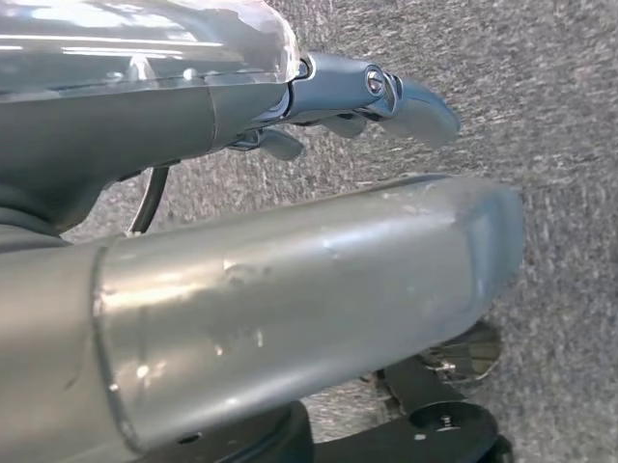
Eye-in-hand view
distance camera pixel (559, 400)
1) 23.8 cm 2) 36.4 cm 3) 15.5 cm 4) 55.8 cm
3) 15.5 cm
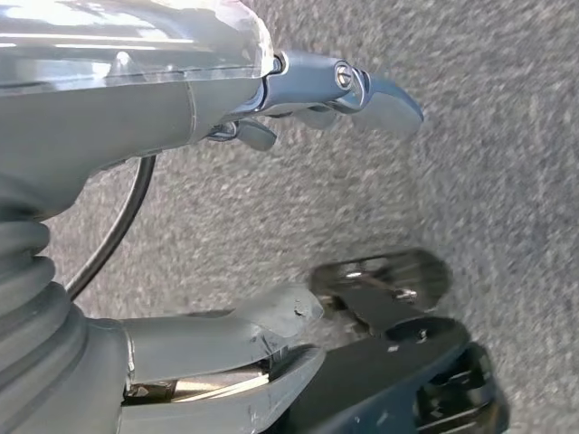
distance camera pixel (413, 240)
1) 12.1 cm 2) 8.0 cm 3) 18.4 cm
3) 18.4 cm
